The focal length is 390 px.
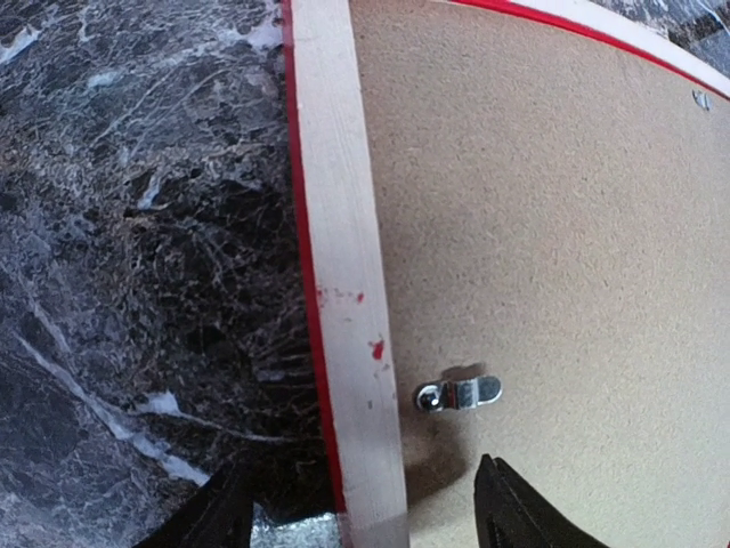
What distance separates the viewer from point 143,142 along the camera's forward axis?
0.297 feet

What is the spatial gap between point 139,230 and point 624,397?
0.553 feet

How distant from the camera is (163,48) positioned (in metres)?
0.091

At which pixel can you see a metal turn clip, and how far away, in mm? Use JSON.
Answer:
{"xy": [456, 394], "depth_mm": 97}

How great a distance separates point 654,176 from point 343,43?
5.21 inches

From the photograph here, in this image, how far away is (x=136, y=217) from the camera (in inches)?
3.55

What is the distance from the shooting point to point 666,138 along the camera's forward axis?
12.9cm

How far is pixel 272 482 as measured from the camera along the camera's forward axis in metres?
0.097

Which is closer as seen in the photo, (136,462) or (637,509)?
(136,462)

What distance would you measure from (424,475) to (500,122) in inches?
4.15

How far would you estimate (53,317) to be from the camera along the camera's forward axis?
8.3 centimetres

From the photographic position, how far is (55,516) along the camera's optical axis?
0.260 feet

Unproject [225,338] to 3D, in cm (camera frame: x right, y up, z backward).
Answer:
(-3.3, -1.6, -9.6)

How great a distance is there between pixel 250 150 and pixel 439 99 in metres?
0.055

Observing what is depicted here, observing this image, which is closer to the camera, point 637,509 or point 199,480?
point 199,480

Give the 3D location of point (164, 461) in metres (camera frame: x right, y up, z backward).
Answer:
(-0.052, -0.051, -0.090)

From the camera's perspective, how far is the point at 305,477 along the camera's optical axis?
0.100 meters

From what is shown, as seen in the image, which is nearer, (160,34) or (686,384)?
(160,34)
